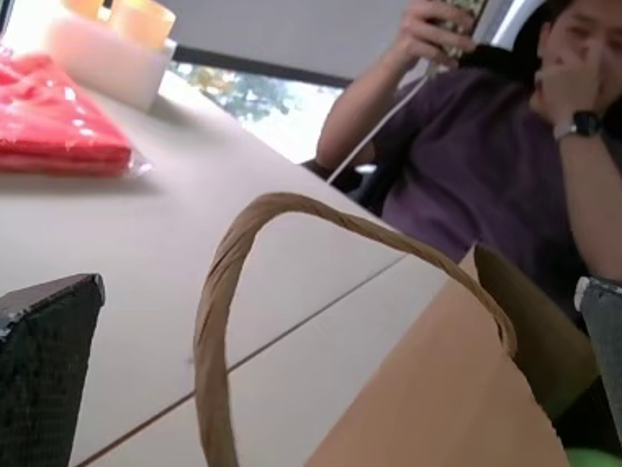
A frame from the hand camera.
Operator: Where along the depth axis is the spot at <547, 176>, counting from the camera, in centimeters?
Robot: 98.7 centimeters
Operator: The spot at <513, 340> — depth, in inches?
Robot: 7.3 inches
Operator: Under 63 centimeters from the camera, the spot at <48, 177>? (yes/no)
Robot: yes
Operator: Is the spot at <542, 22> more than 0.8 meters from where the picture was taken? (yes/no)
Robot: yes
